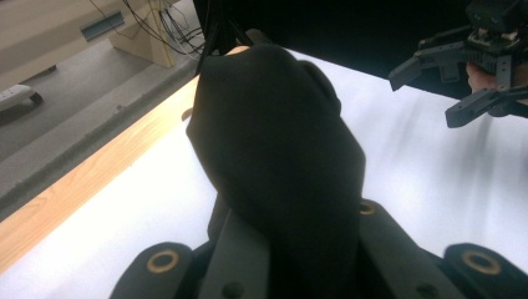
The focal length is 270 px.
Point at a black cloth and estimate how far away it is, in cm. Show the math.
Position in the image: (279, 152)
Edges: (227, 203), (354, 140)
Apparent size = √((354 − 227)² + (203 − 140)²) = 142 px
True size ≈ 3.9 cm
Depth = focal length × true size ÷ apparent size = 270 × 3.9 ÷ 142 = 7.4 cm
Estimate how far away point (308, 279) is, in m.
0.063
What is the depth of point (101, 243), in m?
0.331
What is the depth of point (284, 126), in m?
0.070
